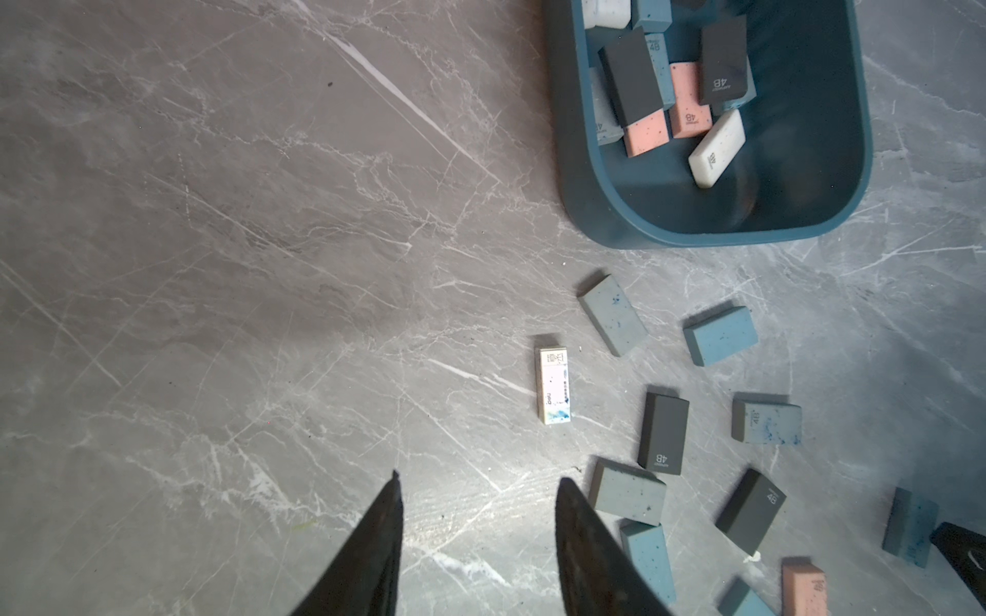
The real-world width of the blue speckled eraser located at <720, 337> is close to 27 mm.
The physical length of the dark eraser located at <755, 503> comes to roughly 45 mm.
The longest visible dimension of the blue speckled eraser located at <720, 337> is 48 mm.
